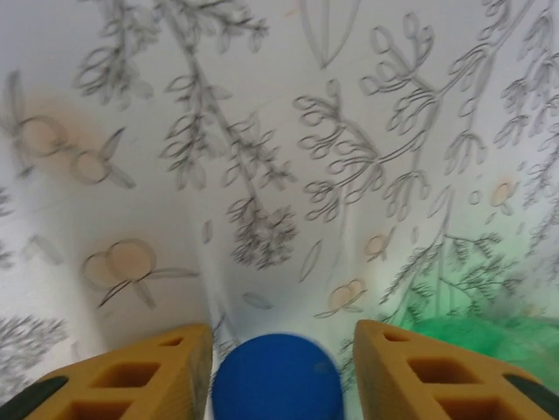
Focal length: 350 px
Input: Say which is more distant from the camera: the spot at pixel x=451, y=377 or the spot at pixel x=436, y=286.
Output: the spot at pixel x=436, y=286
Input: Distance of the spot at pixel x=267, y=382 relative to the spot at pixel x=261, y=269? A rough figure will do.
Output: 0.03 m
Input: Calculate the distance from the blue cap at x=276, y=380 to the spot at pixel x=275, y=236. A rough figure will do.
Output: 0.03 m
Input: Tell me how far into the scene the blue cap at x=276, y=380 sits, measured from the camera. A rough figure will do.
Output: 0.07 m
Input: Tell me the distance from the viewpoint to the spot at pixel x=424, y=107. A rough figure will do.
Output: 0.09 m
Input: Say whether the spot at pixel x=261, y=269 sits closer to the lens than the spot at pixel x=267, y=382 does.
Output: no
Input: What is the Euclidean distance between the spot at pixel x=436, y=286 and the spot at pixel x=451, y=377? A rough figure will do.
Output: 0.07 m
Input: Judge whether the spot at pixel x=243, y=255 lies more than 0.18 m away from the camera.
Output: no
